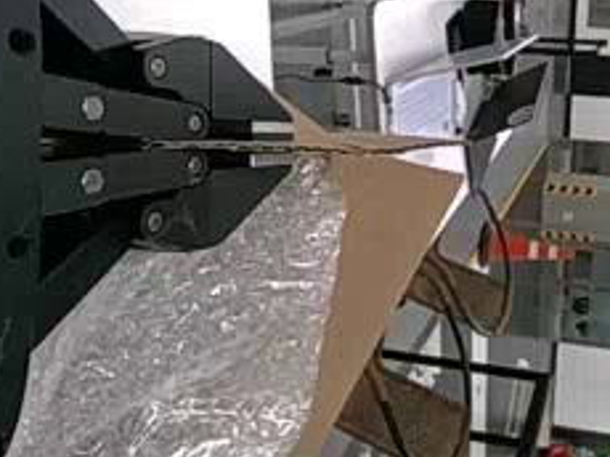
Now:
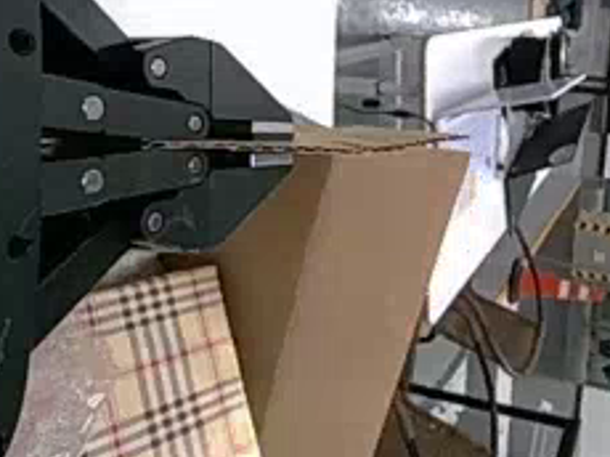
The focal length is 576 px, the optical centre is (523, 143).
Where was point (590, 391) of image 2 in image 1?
[564, 347]
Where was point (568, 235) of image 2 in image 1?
[537, 196]
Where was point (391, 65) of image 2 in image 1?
[344, 33]
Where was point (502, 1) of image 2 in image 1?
out of view
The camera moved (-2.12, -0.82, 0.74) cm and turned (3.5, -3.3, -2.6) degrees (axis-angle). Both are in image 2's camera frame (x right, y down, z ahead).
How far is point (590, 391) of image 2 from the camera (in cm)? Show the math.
In image 1: (564, 347)
Lens distortion: small
Without the rotation = (564, 347) rotated by (-3.5, 3.3, 2.6) degrees = (589, 391)
Disparity in x = 589 − 590 = -1 px, too small to triangulate
Depth by eye ≈ 1097.7 cm
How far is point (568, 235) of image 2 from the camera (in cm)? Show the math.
In image 1: (537, 196)
Lens distortion: small
Without the rotation = (537, 196) rotated by (-3.5, 3.3, 2.6) degrees = (567, 233)
Disparity in y = 233 − 235 = -2 px, too small to triangulate
Depth by eye ≈ 857.7 cm
